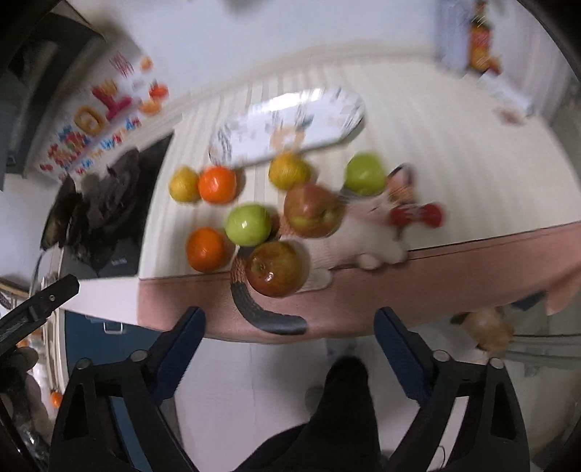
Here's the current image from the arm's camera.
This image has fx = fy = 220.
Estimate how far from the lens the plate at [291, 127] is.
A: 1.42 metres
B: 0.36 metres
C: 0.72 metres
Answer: B
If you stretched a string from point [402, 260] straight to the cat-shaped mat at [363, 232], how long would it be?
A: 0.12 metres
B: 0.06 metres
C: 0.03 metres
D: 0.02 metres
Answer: B
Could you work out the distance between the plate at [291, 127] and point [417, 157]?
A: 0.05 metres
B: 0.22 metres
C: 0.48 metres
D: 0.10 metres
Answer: B
